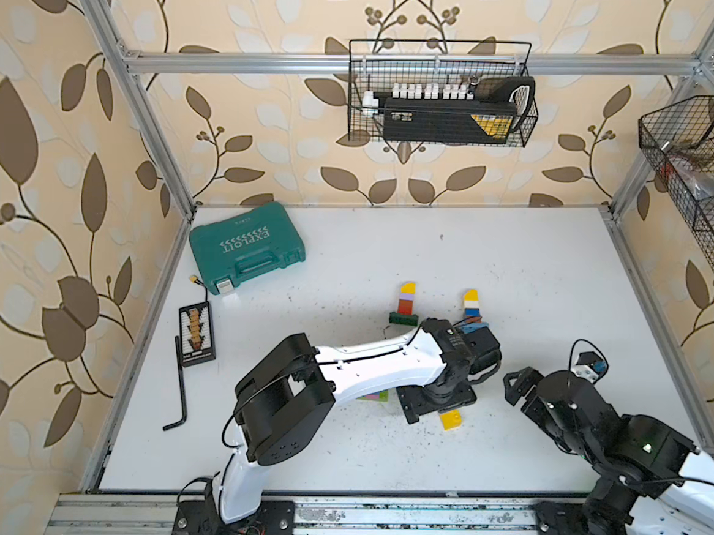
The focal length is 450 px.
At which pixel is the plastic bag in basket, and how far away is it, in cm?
(702, 183), 74.2 cm
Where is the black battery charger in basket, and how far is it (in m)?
(492, 110), 0.828 m
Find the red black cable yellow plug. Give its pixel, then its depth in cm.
(193, 278), 107.7 cm
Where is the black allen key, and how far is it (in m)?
(177, 341), 0.959 m
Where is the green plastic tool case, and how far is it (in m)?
(228, 251), 1.071 m
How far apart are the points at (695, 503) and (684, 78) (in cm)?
84.4
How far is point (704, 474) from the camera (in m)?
0.508
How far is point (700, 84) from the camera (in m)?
0.921
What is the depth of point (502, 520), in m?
0.763
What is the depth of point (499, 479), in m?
0.811
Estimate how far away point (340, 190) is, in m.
1.222
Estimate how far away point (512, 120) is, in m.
0.850
